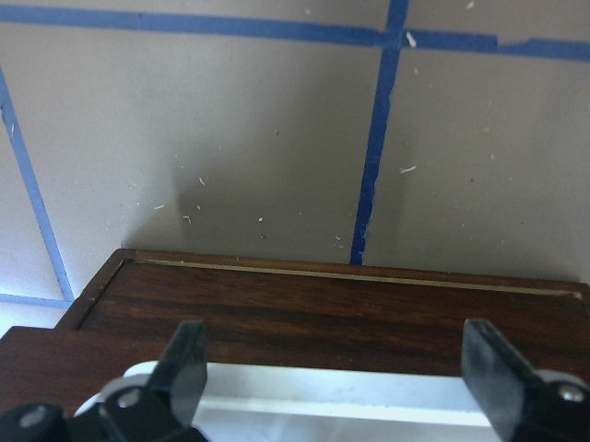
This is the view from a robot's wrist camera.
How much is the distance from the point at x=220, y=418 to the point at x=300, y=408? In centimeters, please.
3.2 cm
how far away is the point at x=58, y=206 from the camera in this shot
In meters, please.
0.318 m
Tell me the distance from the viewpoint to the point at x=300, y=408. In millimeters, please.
164 mm
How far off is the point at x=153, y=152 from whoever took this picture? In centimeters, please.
28.5 cm
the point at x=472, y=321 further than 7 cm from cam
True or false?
True
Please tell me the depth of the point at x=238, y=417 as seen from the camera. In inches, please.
6.6 in
